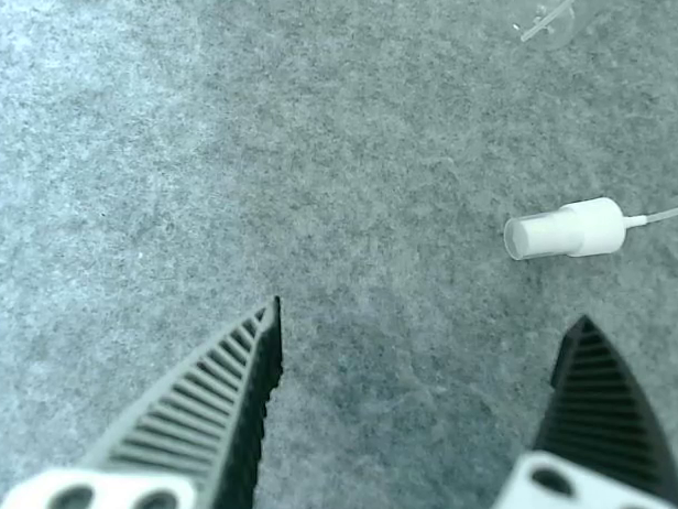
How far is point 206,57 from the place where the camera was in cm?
22.0

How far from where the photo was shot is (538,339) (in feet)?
0.717

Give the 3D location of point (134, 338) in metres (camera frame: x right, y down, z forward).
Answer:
(-0.076, 0.031, 0.186)

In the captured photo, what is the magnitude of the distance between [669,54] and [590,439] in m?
0.270

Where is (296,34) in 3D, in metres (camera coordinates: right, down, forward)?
(-0.020, -0.101, 0.230)

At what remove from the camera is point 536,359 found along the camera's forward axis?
0.216m

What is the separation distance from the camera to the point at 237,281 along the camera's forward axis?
0.199 m

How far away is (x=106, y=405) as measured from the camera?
0.180 metres

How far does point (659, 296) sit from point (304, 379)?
170 mm

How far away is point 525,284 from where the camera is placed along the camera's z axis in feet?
0.730

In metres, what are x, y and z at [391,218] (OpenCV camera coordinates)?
(0.023, -0.016, 0.217)

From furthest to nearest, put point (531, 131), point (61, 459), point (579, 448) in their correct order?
point (531, 131) > point (61, 459) > point (579, 448)

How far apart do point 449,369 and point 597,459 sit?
0.127m

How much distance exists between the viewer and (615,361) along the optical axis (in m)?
0.105

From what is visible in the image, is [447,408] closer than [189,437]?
No

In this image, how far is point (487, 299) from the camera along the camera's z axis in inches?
8.57

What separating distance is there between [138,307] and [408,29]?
0.178 metres

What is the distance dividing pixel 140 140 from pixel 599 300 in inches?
8.33

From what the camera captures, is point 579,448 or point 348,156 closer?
point 579,448

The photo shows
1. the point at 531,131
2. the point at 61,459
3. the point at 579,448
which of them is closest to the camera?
the point at 579,448

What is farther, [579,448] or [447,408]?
[447,408]

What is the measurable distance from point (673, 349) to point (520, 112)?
0.130 metres

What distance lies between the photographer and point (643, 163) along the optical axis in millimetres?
251
